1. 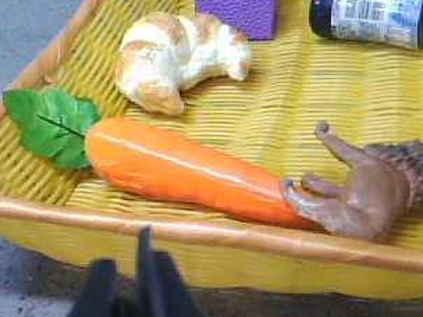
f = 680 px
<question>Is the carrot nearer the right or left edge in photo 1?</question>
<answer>left</answer>
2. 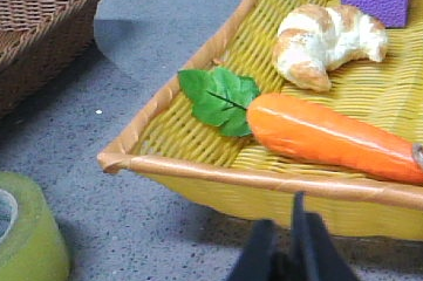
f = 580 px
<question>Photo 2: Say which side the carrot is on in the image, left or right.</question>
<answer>right</answer>
